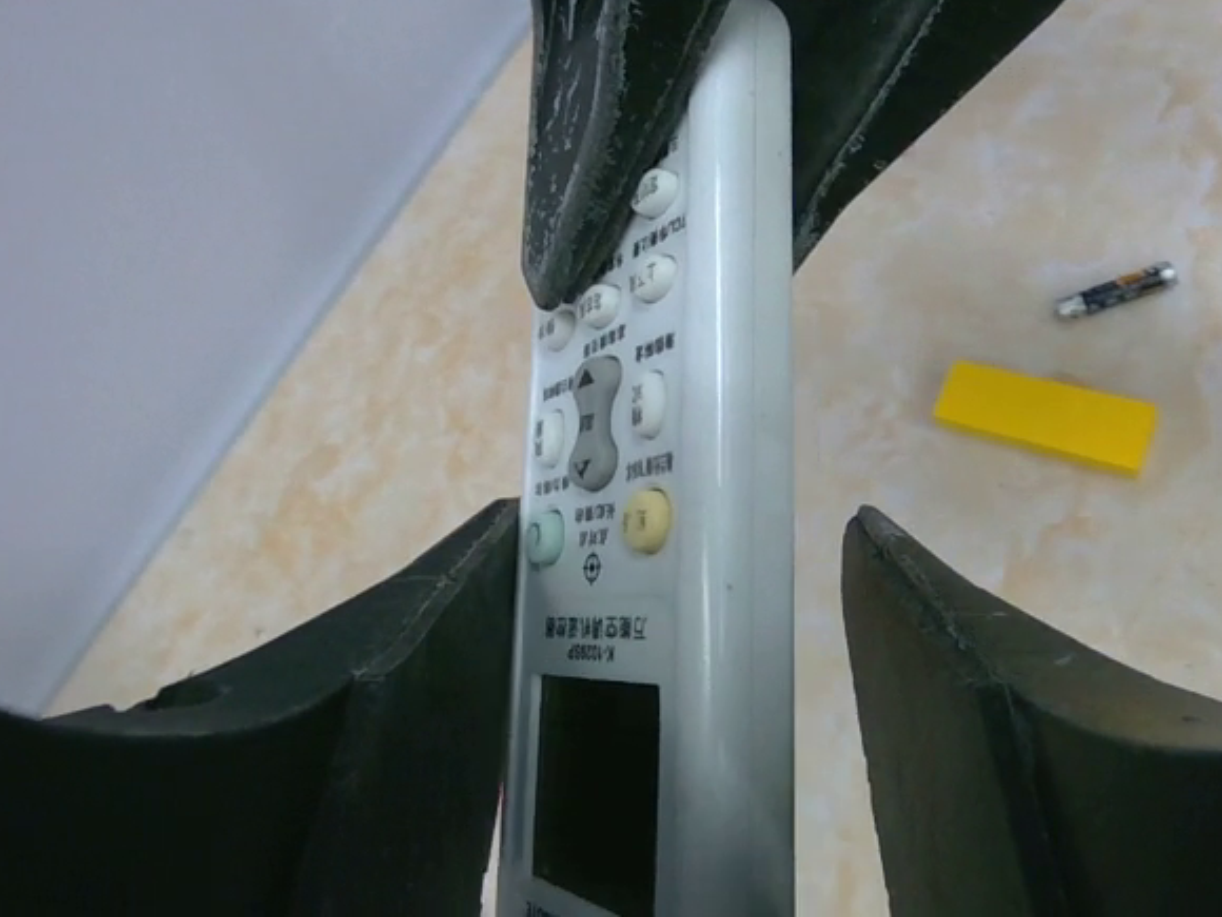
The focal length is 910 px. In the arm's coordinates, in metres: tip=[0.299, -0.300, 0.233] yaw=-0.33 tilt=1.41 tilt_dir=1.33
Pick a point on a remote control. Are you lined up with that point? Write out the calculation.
Remote control: at (679, 433)
Spot straight below the gripper: (680, 529)
Error right in the image: about 0.021 m
Error up in the image: about -0.006 m (as if seen from straight overhead; perspective puts the point's pixel above the landing spot)
Image right, in the arm's axes = (cos(yaw), sin(yaw)) = (cos(-0.33), sin(-0.33)) = (0.946, -0.324)
Image up, in the arm's axes = (-sin(yaw), cos(yaw)) = (0.324, 0.946)
Move = error right * image right + error up * image up = 0.021 * (0.946, -0.324) + (-0.006) * (0.324, 0.946) = (0.018, -0.012) m
Goal = tip + move = (0.299, -0.300) + (0.018, -0.012) = (0.317, -0.312) m
Length of the move = sqrt(0.018^2 + (-0.012)^2) = 0.022 m
Lined up (within 0.02 m)? 0.022 >= 0.02, so no
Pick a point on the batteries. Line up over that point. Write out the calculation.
Batteries: at (1115, 289)
Spot straight below the gripper: (680, 529)
Error right in the image: about 0.078 m
Error up in the image: about 0.154 m
Image right, in the arm's axes = (cos(yaw), sin(yaw)) = (cos(-0.33), sin(-0.33)) = (0.946, -0.324)
Image up, in the arm's axes = (-sin(yaw), cos(yaw)) = (0.324, 0.946)
Move = error right * image right + error up * image up = 0.078 * (0.946, -0.324) + 0.154 * (0.324, 0.946) = (0.124, 0.120) m
Goal = tip + move = (0.299, -0.300) + (0.124, 0.120) = (0.423, -0.180) m
Length of the move = sqrt(0.124^2 + 0.120^2) = 0.173 m
Already lined up (within 0.02 m)? 0.173 >= 0.02, so no
